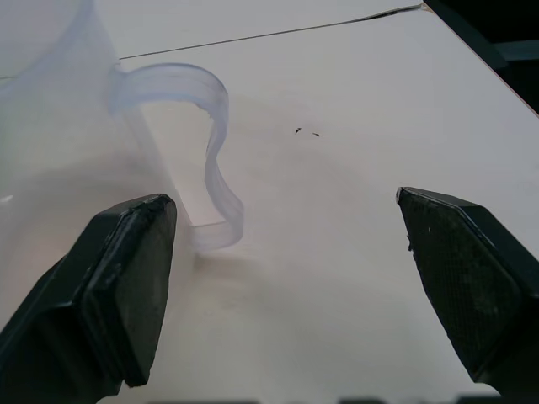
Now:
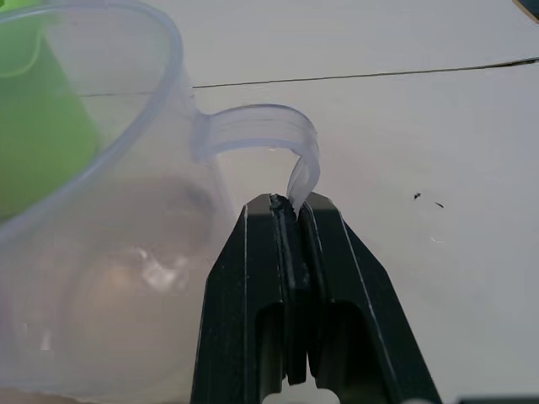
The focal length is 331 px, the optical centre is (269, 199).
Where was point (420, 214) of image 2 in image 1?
[301, 143]
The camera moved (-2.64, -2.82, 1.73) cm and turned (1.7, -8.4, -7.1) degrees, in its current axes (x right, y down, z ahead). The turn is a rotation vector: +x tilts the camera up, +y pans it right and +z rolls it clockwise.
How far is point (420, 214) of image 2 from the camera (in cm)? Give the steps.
Match in image 1: (301, 143)
Lens distortion: small
Corrected for the turn = (301, 143) rotated by (-1.7, 8.4, 7.1) degrees = (357, 159)
Shift in x = 357 − 420 = -63 px
Pixels from centre = 357 − 269 = 88 px
Depth = (focal length × move right − pixels from centre × move ahead) ÷ shift = (331 × (-2.64) − 88 × 1.73) ÷ (-63) = (-873.84 − 152.24) ÷ (-63) = -1026.08 ÷ (-63) = 16.3 cm
